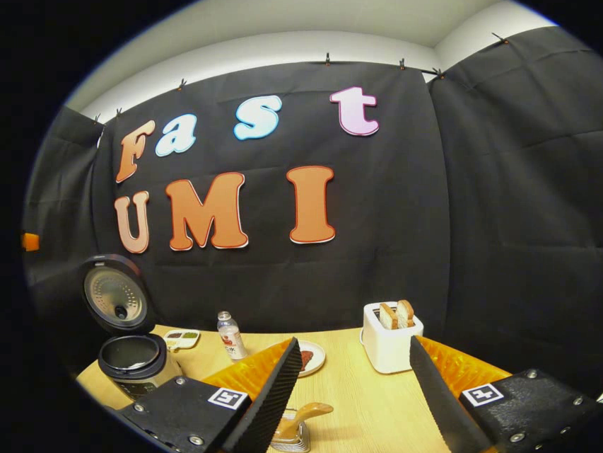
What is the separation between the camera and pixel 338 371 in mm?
489

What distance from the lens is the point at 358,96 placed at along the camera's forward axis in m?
0.796

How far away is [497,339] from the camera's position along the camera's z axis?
1.520 ft

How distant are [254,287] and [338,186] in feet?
1.742

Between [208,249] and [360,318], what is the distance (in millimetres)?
674

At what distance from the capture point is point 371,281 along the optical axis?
0.797 m

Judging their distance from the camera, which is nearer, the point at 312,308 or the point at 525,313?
the point at 525,313

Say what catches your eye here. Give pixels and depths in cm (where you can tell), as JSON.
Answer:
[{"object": "wire chopstick holder", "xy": [293, 440]}, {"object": "small bottle", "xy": [228, 334], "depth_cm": 56.7}, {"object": "small palette-like dish", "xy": [182, 338], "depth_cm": 72.1}, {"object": "rice cooker", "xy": [136, 359]}, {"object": "wooden table", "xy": [358, 419]}, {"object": "wooden spoon", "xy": [302, 415]}]

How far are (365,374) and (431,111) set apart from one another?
1175mm

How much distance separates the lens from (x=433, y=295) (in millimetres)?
769

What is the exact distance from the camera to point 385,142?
79.2 centimetres

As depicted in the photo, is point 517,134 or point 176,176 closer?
point 517,134

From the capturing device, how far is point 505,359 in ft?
1.298

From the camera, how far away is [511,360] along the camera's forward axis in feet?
1.214

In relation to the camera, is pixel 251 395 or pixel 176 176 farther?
pixel 176 176

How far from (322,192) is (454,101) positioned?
30.89 inches

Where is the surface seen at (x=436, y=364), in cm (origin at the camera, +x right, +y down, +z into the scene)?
(6.9, 8.6, 8.4)

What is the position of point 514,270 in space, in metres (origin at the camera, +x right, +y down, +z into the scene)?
(0.664, 0.150, 0.460)
